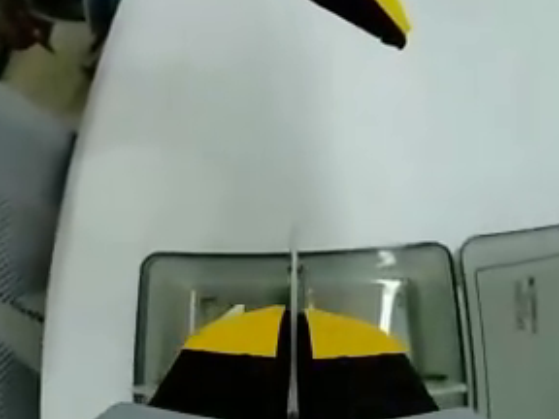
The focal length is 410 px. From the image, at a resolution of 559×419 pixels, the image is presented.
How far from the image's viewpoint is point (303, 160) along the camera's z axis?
0.694 feet

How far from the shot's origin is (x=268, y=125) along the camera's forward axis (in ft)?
0.728

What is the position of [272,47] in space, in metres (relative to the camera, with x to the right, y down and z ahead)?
(-0.005, -0.101, 0.242)

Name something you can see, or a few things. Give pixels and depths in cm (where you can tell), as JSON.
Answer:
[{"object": "clear divider", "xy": [294, 274]}, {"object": "box", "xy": [200, 309], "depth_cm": 18.8}]

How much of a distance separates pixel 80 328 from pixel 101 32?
81.7 cm

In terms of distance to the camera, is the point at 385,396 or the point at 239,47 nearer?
the point at 385,396

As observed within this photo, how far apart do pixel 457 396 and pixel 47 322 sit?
197 mm

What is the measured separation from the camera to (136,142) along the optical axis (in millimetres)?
228

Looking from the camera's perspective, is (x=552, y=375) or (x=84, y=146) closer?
(x=552, y=375)

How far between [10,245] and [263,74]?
18.6 cm

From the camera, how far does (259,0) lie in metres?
0.260

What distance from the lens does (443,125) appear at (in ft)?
0.684

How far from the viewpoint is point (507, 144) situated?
0.199 m

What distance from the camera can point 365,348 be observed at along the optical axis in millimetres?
90

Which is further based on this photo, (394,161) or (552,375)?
(394,161)

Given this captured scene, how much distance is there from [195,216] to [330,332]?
4.90 inches

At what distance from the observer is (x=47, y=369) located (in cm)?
18.3

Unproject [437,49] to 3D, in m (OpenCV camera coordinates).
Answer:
(0.099, -0.097, 0.228)
